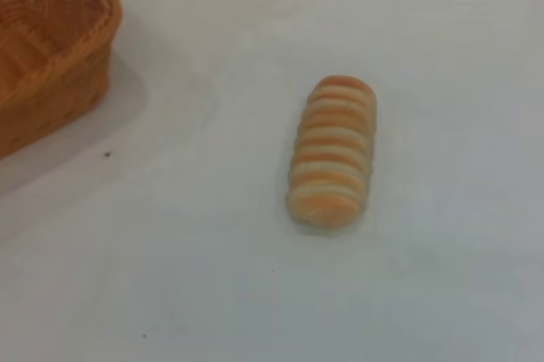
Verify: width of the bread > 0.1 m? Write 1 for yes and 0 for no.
0
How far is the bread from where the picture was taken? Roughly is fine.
0.48 m.
